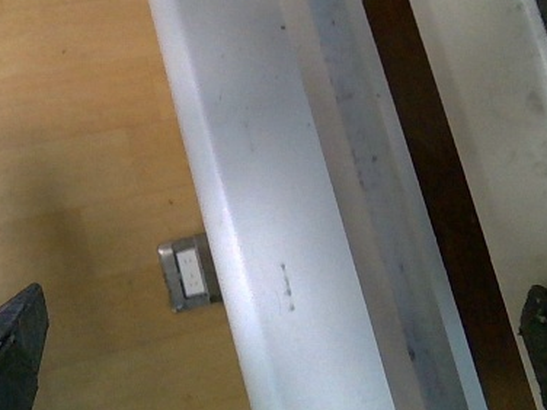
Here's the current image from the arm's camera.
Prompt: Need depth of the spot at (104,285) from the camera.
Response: The depth is 95.1 cm.

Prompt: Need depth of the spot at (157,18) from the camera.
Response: The depth is 26.0 cm.

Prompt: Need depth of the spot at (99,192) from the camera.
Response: The depth is 96.3 cm.

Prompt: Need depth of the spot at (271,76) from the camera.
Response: The depth is 26.4 cm.

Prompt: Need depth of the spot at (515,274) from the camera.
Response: The depth is 10.8 cm.

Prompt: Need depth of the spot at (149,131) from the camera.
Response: The depth is 99.7 cm.

